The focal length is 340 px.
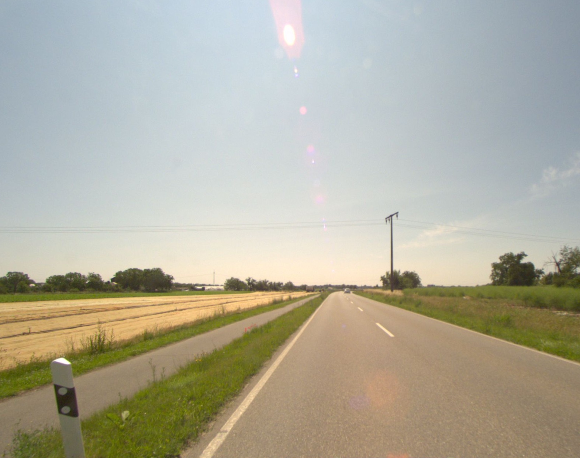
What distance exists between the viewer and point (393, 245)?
45757mm

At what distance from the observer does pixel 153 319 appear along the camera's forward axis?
27.9 meters

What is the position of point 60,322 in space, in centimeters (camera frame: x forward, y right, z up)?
(2873, -1799, -764)

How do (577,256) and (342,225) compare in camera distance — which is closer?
(342,225)

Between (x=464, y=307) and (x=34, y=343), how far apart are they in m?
22.9

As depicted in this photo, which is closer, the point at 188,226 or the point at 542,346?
the point at 542,346

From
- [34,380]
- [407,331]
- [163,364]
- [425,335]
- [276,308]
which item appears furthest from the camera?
[276,308]

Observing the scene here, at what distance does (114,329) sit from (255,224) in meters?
22.9

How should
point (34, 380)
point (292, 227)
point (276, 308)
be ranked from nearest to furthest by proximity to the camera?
1. point (34, 380)
2. point (276, 308)
3. point (292, 227)

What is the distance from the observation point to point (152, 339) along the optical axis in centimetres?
1443

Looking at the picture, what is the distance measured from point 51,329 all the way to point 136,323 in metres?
4.86

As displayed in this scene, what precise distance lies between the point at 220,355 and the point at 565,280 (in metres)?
66.7

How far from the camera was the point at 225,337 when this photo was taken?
48.0 ft

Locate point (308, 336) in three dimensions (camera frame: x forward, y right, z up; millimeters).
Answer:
(11364, 671, -3716)

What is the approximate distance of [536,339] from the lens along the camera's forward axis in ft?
29.4

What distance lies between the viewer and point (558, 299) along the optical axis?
849 inches

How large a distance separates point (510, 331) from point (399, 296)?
25.6 m

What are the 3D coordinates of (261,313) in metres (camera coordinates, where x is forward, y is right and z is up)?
(27.56, -2.26, -6.95)

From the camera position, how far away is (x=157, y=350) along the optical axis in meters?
12.0

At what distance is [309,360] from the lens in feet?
24.7

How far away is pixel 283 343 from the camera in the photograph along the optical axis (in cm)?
969

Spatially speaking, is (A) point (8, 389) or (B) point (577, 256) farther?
(B) point (577, 256)

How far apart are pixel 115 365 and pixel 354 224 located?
39.7 meters
